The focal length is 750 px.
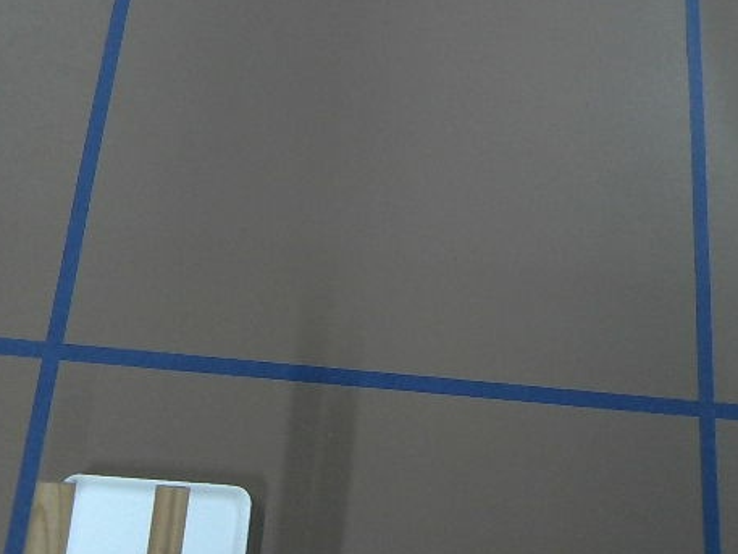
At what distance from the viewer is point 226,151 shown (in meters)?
0.48

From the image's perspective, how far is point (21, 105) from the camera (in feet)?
1.59

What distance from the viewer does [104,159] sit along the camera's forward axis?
0.48 m

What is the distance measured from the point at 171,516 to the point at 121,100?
279 mm

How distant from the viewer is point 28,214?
46.7cm

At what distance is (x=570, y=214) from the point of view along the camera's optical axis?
489 mm

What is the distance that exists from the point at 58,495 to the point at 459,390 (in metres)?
0.24

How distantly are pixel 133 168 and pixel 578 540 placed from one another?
35.4 cm

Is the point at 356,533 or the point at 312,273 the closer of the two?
the point at 356,533

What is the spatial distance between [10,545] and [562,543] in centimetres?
31.1

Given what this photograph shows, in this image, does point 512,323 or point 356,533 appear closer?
point 356,533

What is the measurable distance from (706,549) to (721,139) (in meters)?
0.27

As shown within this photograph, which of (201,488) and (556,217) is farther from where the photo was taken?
(556,217)

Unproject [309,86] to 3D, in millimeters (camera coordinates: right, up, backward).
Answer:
(-40, 127, -500)

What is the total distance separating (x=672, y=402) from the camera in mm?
463

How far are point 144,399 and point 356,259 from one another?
0.15 meters

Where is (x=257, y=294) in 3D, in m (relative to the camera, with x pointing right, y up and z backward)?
(-0.068, -0.011, -0.463)

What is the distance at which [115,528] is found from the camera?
42.5cm

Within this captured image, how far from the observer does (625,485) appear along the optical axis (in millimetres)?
448

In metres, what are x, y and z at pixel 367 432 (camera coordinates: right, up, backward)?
(-0.001, -0.092, -0.447)

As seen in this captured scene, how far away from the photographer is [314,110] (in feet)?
1.63
